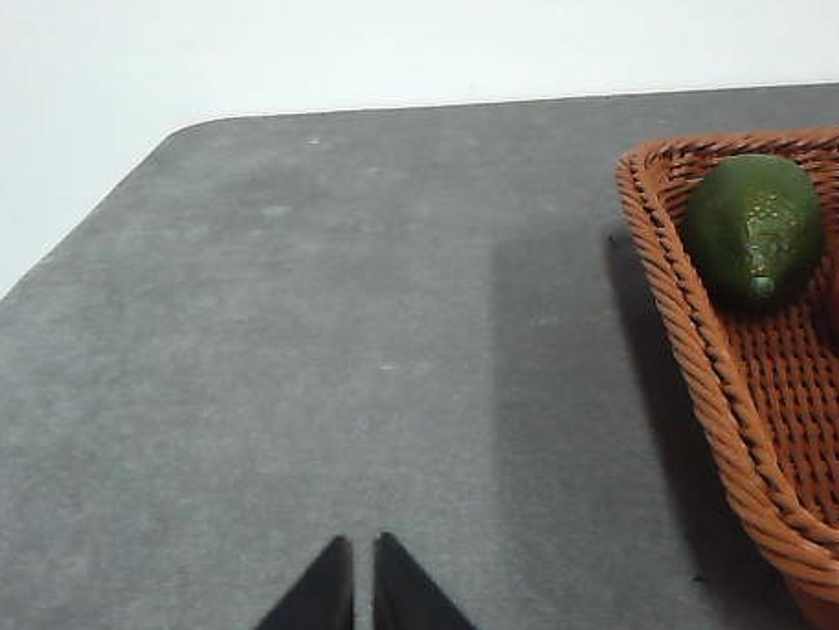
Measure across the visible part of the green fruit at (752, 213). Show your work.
Actual size ~ 7.0 cm
Opposite edges: (752, 155), (752, 313)
Apparent size = 313 - 155 = 158 px
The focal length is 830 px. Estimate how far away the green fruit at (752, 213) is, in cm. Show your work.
Distance = focal length * actual size / apparent size = 830 * 7.0 / 158 = 36.8 cm
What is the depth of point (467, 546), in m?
0.281
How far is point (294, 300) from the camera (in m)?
0.439
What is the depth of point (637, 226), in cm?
34.1
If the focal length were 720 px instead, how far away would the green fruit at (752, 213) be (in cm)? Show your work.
Distance = focal length * actual size / apparent size = 720 * 7.0 / 158 = 31.9 cm
